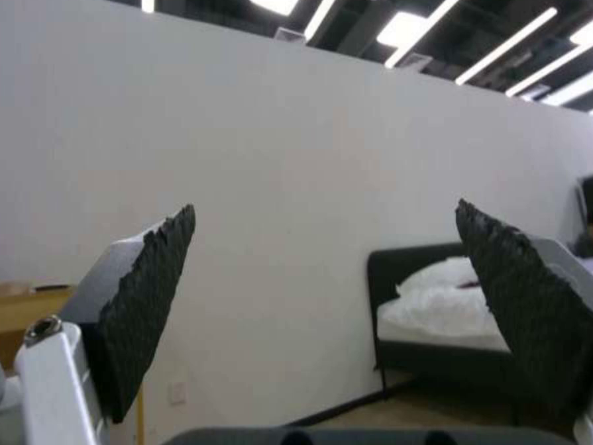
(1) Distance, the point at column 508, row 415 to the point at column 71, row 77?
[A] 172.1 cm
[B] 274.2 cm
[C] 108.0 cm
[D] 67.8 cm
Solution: B
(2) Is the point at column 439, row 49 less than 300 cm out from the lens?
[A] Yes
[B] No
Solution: B
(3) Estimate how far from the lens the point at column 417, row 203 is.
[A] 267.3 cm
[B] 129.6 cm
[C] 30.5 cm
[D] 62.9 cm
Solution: A
